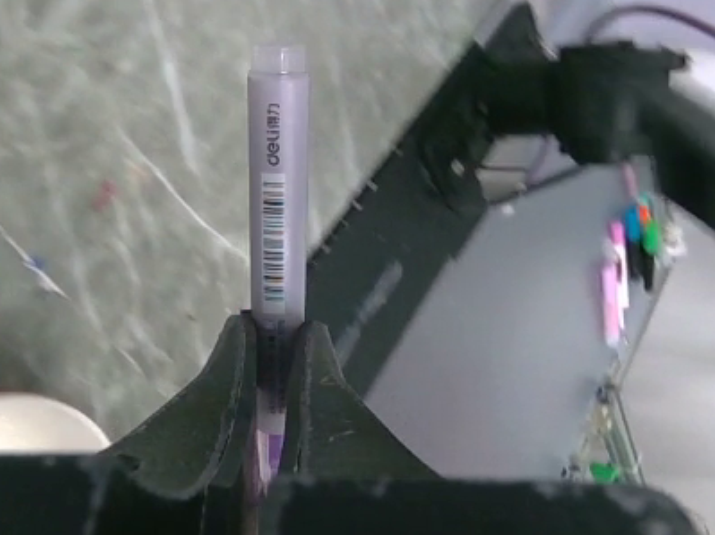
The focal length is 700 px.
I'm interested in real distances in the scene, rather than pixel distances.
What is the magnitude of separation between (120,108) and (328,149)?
0.155 metres

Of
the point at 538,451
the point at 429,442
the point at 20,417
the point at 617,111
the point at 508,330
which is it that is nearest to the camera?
the point at 20,417

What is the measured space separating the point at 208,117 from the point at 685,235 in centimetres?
92.2

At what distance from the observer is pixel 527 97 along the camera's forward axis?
0.543 metres

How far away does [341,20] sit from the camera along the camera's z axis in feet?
1.480

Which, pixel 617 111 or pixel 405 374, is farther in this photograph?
pixel 405 374

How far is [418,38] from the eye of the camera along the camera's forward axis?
20.35 inches

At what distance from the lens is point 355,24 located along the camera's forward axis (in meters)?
0.462

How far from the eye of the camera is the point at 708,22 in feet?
2.484

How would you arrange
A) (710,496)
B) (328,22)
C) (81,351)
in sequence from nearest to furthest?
(81,351) → (328,22) → (710,496)

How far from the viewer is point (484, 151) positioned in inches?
22.87

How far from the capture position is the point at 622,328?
91.0 cm

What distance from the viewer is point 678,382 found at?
1.352 metres

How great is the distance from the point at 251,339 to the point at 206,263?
0.884 ft

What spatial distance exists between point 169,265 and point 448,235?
26.9cm

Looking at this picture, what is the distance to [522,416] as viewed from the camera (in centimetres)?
73.5

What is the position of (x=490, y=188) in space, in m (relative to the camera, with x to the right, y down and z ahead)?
(0.114, -0.068, 0.612)

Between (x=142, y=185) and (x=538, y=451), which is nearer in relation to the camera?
(x=142, y=185)

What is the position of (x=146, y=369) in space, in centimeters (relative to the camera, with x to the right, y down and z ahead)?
(-11.3, 5.5, 37.0)

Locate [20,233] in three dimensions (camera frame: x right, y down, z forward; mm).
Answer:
(-153, -15, 308)

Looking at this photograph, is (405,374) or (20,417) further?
(405,374)

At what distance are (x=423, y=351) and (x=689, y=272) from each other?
73.8cm

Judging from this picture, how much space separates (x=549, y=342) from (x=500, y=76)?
0.317 meters
